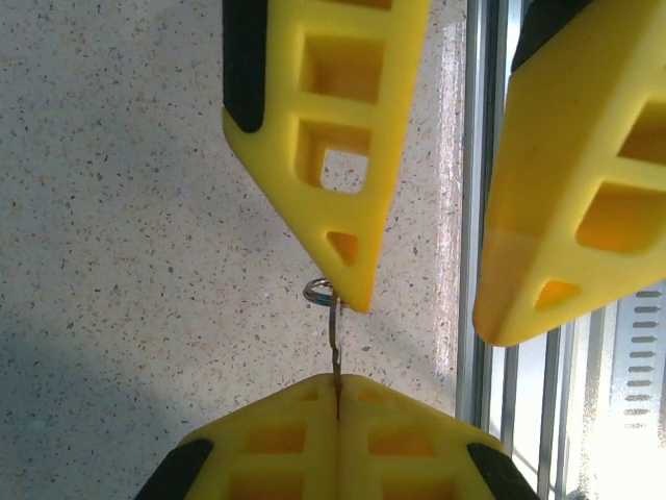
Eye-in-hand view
please estimate depth for the point at 107,399
I need it in cm. A rough figure will do. Say it as you would aloud.
Twenty-seven centimetres.
The point at 541,330 and the point at 163,313: which one is nearer to the camera?
The point at 541,330.
At what distance from the camera does the point at 79,390 appear? I need it in cm. A rough figure will do. Say it as you would aloud.
Twenty-six centimetres.
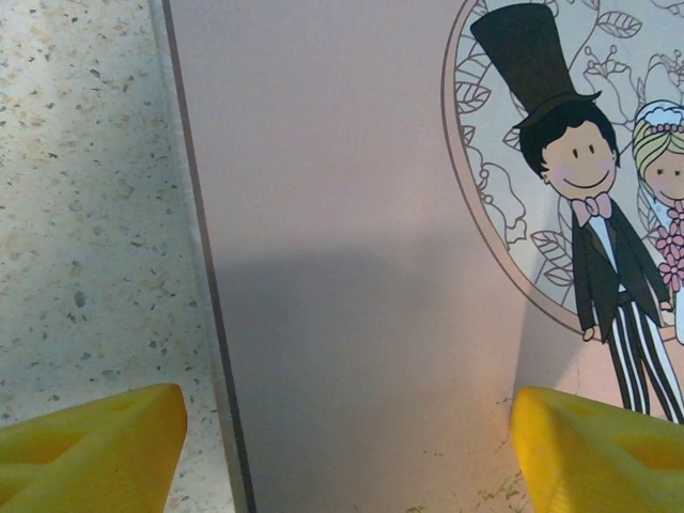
please estimate depth for the point at 507,360
I need it in cm. A rough figure will do. Say it as you would aloud.
Nine centimetres.
The point at 186,260 and the point at 97,440: which one is nearer to the camera?
The point at 97,440.
At what distance from the camera does the point at 84,306 appear? I need it in cm. A rough figure will do. Say it as you would aloud.
Fifteen centimetres.
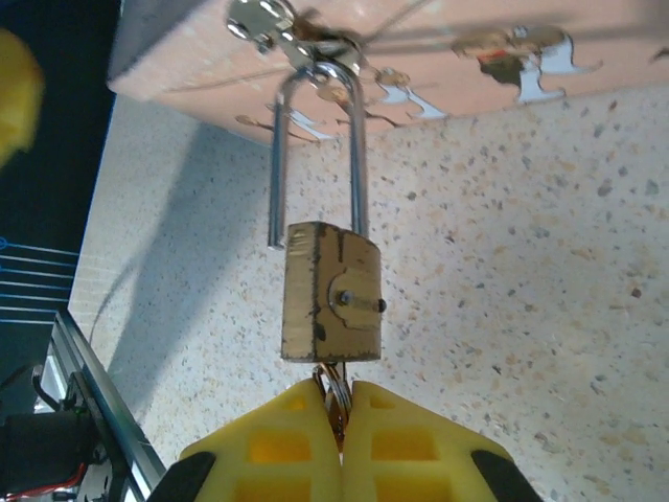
please estimate depth for the point at 44,274
I need it in cm. A rough figure will do. Say it as you would aloud.
Sixty-one centimetres.
The point at 539,241 and the point at 146,386: which one is nearer to the camera?
The point at 539,241.
At what distance from the camera does the point at 320,60 appear? I need it in cm. A rough figure will do. Say it as you would aloud.
Eleven centimetres.
